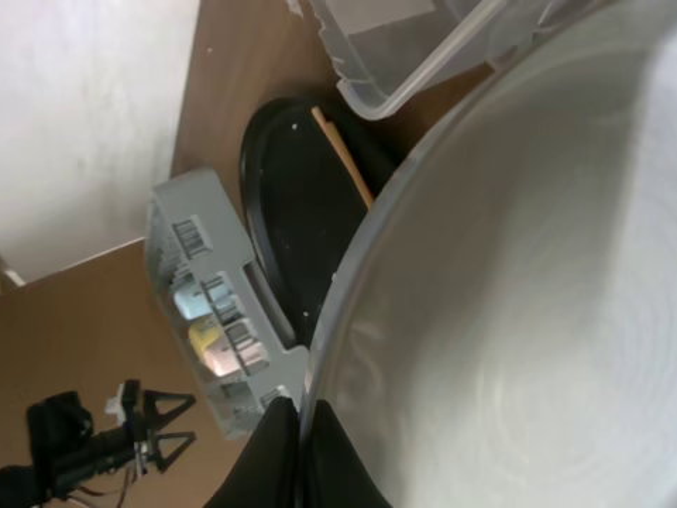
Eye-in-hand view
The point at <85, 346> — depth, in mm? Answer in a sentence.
From the viewpoint of this photo, the point at <85, 346> is 1060 millimetres away.
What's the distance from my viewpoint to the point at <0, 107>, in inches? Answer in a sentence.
The camera is separated from the point at <0, 107> by 20.3 inches.
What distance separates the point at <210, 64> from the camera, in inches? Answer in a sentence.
The camera is separated from the point at <210, 64> by 22.9 inches.
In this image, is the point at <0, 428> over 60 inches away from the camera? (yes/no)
No
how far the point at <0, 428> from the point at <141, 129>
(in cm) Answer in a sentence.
The segment joining the point at <0, 428> and the point at <141, 129> has a length of 77.7 centimetres.
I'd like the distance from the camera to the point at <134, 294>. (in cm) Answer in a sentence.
Relative to the camera, the point at <134, 294> sits at a depth of 113.7 centimetres.
